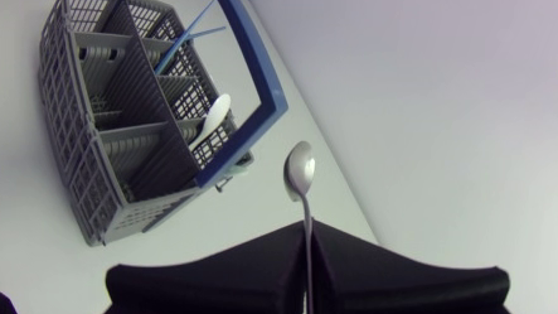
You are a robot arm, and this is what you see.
the basket seen at <110, 114> depth value (centimeters):
24
